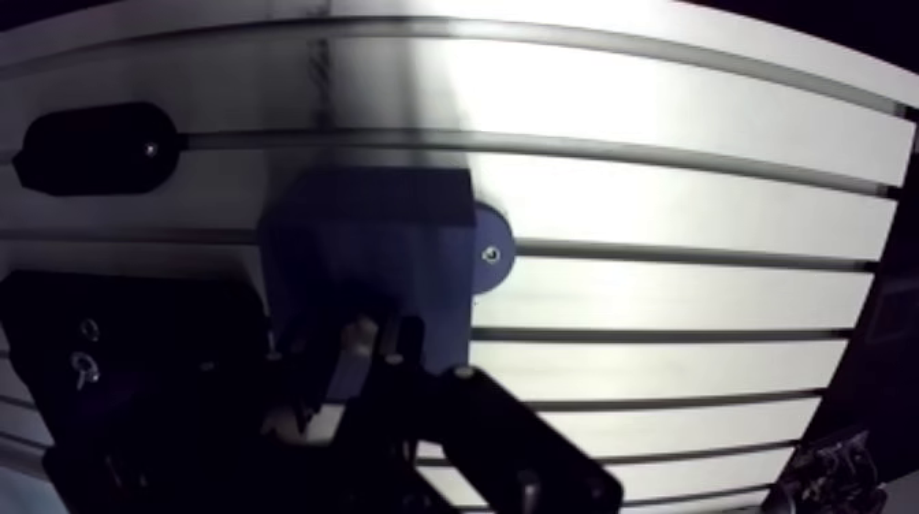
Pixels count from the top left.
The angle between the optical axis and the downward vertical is 26°.
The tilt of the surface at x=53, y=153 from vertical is 81°.
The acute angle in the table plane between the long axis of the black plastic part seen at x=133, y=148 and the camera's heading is 85°.
